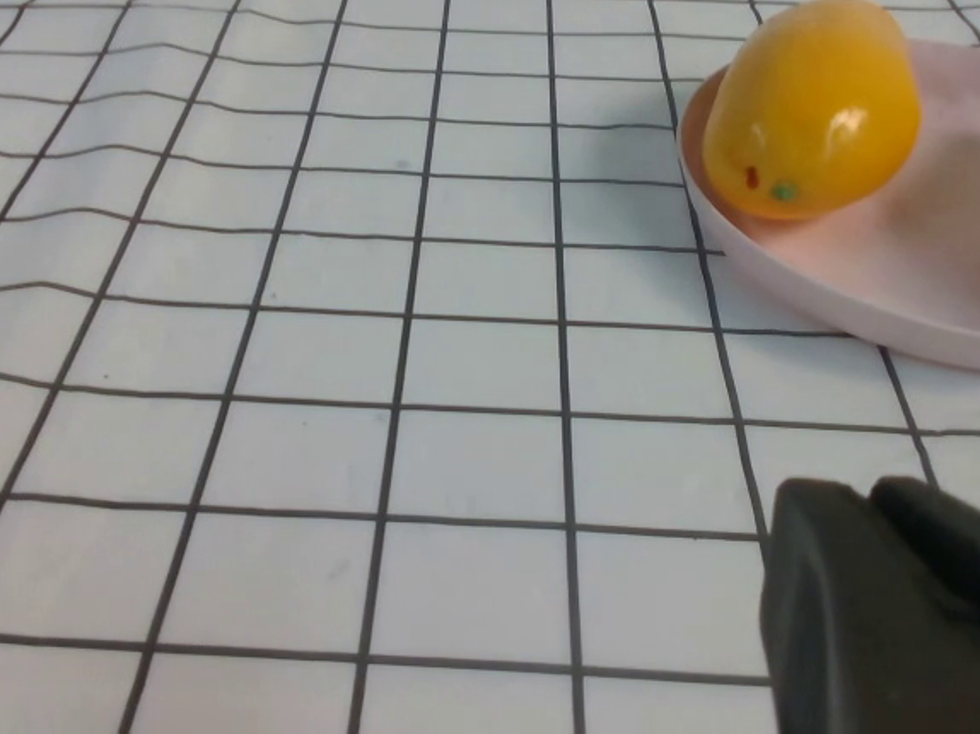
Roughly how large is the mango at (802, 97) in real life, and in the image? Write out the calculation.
Actual span ≈ 6.6 cm
Edge pixels: (775, 16), (839, 209)
Apparent span = √((839 − 775)² + (209 − 16)²) = 203 px
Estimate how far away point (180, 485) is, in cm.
26.4
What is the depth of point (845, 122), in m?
0.30
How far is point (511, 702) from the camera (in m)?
0.22
